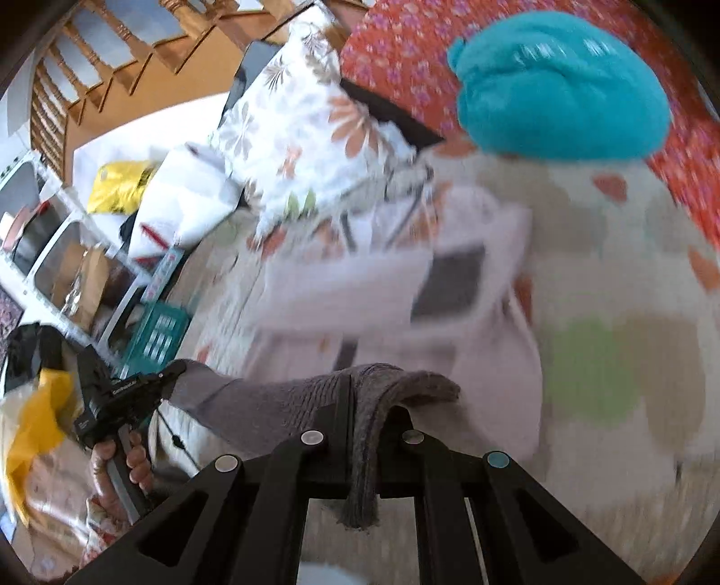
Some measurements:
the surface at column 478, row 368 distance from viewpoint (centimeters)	20.8
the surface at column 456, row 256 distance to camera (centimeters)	27.5
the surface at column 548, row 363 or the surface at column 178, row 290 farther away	surface at column 178, row 290
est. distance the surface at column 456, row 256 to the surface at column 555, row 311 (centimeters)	11.9
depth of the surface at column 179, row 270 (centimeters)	78.0
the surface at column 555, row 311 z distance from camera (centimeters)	20.2
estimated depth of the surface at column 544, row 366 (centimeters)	18.3
